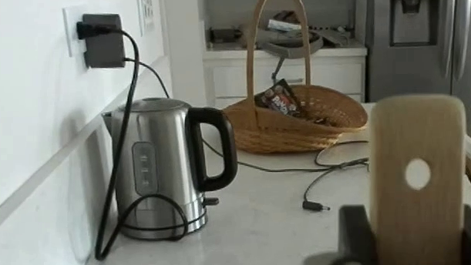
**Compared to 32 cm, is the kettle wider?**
No.

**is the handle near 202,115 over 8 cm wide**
No.

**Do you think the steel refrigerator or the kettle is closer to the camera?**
kettle

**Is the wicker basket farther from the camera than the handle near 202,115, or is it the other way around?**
wicker basket

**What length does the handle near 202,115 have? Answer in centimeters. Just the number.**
12.2

